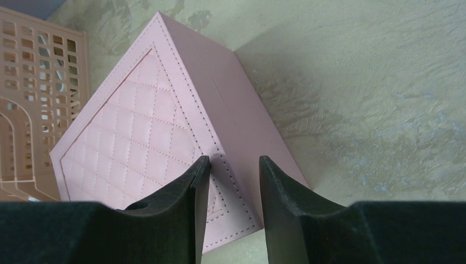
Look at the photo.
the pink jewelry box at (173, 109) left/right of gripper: Left.
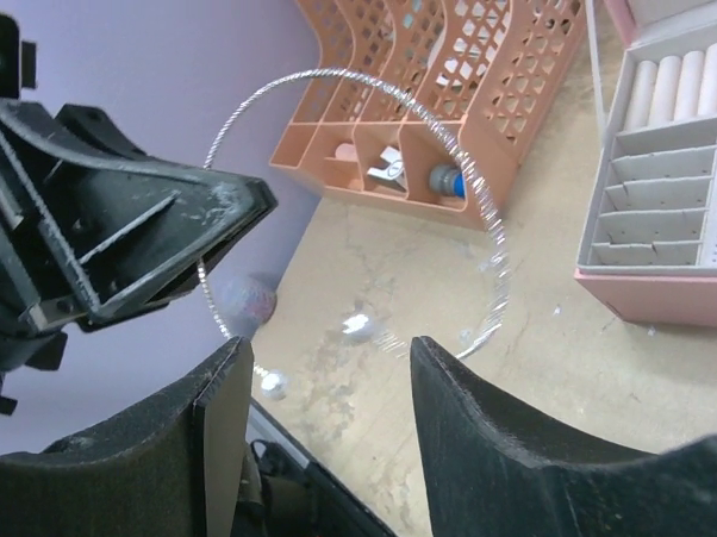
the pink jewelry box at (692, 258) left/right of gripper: Right.
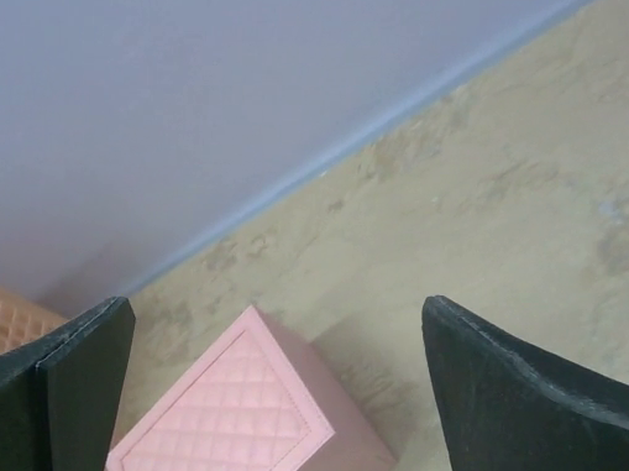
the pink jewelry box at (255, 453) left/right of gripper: Left.
